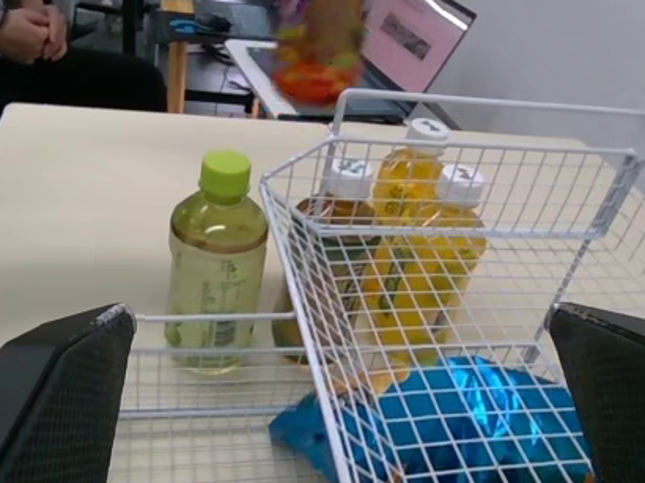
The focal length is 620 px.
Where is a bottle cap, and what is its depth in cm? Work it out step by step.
Position in the image: (224, 180)
Opposite edges: (202, 170), (249, 177)
Size in pixels = √((249 - 202)² + (177 - 170)²) = 48 px
Physical size ≈ 2.7 cm
Distance = focal length × physical size / size in pixels = 620 × 2.7 / 48 = 34.9 cm
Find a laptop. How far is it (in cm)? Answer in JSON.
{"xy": [416, 27], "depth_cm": 122.2}
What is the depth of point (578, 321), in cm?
9.5
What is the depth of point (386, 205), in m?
0.429
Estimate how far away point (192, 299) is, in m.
0.389
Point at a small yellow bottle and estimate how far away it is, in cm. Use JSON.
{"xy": [419, 274], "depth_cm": 40.7}
